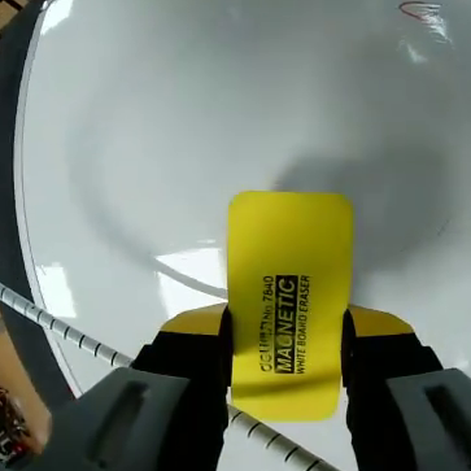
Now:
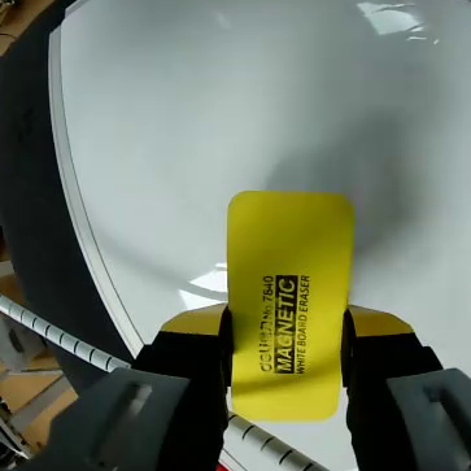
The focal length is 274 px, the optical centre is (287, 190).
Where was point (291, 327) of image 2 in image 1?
moved
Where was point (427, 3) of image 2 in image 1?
[358, 18]
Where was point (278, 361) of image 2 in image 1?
moved
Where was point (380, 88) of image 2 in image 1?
[247, 110]
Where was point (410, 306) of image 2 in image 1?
hidden
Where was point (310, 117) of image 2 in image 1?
[170, 130]
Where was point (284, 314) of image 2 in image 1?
moved
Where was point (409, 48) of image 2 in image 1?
[303, 68]
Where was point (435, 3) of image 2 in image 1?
[370, 19]
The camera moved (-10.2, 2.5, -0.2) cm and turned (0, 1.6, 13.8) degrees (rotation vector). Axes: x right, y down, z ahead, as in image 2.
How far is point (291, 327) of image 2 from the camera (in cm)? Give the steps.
Match in image 1: it moved, so can't triangulate
Depth by eye ≈ 9.9 cm
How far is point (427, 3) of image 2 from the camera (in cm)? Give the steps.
Match in image 1: (358, 18)
Lens distortion: too large to triangulate
Depth by eye ≈ 16.7 cm
